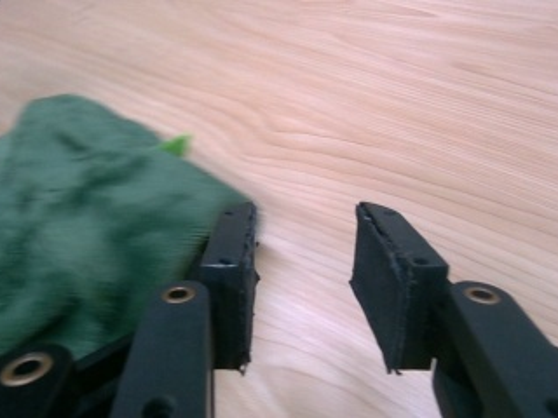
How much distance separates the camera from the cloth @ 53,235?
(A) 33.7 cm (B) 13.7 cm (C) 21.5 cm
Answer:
B
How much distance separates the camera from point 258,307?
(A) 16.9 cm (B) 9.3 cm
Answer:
A
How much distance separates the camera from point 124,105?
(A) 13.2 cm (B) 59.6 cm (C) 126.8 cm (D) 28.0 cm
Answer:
D
